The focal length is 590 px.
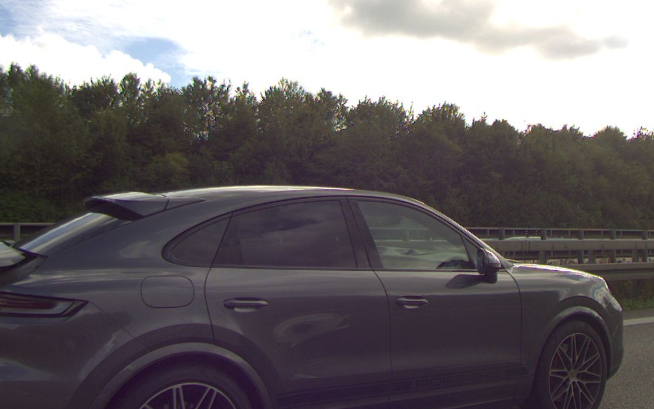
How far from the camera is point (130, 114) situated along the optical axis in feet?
211

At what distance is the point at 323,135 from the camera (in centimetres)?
7154

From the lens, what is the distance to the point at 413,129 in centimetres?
7035

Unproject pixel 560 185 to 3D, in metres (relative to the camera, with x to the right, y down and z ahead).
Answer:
(30.58, -2.37, 77.55)

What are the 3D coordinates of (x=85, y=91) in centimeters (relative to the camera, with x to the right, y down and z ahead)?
(-2743, -1228, 6792)

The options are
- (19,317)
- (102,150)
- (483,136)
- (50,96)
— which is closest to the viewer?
(19,317)

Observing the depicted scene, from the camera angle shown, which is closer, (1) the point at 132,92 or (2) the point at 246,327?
(2) the point at 246,327

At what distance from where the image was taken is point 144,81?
7040 centimetres

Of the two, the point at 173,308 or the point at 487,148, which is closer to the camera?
the point at 173,308

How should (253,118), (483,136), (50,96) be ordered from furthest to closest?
1. (483,136)
2. (253,118)
3. (50,96)

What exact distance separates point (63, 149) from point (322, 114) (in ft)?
104

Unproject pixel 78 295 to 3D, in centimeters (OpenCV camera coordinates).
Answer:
(-106, 37, 253)

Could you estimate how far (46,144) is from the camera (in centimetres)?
5486

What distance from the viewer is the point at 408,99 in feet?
263

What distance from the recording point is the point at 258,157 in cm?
6348

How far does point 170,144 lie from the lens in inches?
2512

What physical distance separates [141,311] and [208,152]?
204ft

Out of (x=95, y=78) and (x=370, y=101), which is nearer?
(x=95, y=78)

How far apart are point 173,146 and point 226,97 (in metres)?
8.93

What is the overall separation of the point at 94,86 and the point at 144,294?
7075cm

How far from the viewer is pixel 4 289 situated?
242cm

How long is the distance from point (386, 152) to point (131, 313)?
6729 centimetres

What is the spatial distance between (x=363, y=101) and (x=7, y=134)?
42.9 m
